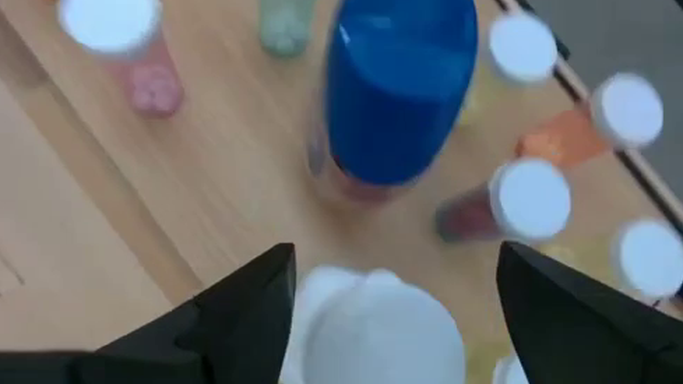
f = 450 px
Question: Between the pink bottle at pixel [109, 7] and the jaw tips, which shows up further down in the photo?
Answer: The jaw tips are further down in the photo.

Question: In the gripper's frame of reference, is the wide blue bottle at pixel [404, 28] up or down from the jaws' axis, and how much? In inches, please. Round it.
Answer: It's 2 in up.

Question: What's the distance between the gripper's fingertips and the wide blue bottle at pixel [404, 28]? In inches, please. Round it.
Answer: Something like 2 in.

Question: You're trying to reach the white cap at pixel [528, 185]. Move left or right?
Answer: right

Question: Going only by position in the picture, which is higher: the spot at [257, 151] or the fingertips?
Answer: In the picture, the spot at [257, 151] appears higher than the fingertips.

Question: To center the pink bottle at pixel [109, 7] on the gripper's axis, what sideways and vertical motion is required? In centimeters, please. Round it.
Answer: Move 8 cm to the left and 6 cm up.

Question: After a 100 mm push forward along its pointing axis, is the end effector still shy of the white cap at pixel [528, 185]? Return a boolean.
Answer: False

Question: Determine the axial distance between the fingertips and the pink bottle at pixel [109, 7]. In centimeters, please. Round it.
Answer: The pink bottle at pixel [109, 7]: 4 cm.

